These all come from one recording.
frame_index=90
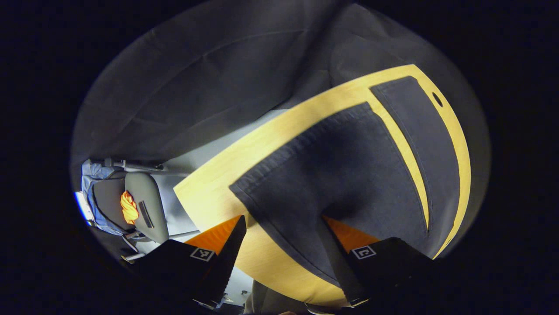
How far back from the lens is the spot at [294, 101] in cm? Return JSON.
{"estimate_cm": 82.6}
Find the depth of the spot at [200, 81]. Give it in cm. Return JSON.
{"estimate_cm": 36.3}
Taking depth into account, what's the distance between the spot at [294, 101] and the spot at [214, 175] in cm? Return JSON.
{"estimate_cm": 82.5}
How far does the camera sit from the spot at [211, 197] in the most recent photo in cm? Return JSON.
{"estimate_cm": 16.1}
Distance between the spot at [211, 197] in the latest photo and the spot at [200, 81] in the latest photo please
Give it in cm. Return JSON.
{"estimate_cm": 47.0}
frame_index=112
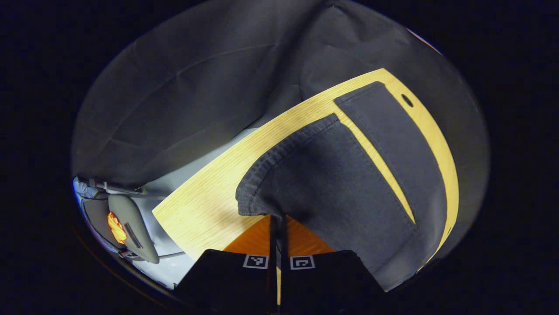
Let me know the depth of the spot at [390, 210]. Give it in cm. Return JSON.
{"estimate_cm": 17.9}
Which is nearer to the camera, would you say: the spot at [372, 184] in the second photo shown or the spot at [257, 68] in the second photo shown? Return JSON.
{"estimate": "spot at [372, 184] in the second photo shown"}
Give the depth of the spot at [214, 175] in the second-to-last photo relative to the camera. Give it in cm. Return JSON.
{"estimate_cm": 16.3}
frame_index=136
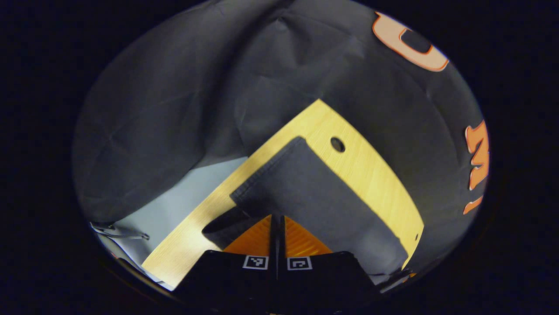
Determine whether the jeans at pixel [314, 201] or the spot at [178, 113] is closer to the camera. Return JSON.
{"estimate": "jeans at pixel [314, 201]"}
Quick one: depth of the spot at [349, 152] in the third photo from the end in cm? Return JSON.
{"estimate_cm": 16.0}
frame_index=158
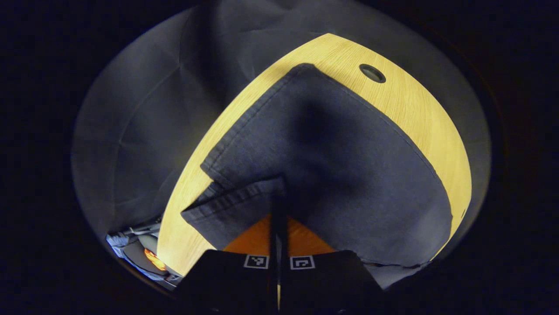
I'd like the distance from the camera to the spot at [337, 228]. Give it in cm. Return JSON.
{"estimate_cm": 14.0}
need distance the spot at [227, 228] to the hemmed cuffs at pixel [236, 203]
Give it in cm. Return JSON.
{"estimate_cm": 4.1}
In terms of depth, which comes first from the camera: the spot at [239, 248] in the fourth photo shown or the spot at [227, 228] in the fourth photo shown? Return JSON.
{"estimate": "spot at [239, 248] in the fourth photo shown"}
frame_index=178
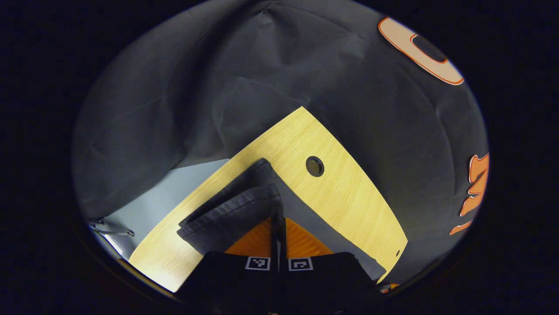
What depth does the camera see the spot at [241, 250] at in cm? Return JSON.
{"estimate_cm": 7.7}
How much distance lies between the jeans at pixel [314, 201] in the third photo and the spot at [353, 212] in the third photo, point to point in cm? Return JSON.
{"estimate_cm": 12.3}
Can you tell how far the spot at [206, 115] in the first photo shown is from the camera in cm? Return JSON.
{"estimate_cm": 58.1}
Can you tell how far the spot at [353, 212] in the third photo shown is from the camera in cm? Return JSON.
{"estimate_cm": 29.5}
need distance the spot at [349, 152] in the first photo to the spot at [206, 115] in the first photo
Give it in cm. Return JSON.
{"estimate_cm": 65.3}
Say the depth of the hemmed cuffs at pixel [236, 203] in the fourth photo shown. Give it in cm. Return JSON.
{"estimate_cm": 14.7}
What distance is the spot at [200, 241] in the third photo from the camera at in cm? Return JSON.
{"estimate_cm": 17.4}
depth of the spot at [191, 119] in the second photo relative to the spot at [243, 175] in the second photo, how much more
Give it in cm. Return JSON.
{"estimate_cm": 31.5}
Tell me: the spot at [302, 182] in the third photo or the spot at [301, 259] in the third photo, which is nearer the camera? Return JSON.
{"estimate": "spot at [301, 259] in the third photo"}
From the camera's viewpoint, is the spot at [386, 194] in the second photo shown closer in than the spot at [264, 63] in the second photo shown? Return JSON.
{"estimate": true}
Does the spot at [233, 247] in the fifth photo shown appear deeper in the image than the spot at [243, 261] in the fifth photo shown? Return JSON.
{"estimate": true}
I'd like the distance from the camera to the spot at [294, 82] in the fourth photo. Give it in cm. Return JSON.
{"estimate_cm": 15.5}
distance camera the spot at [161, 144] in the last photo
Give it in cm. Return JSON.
{"estimate_cm": 45.2}
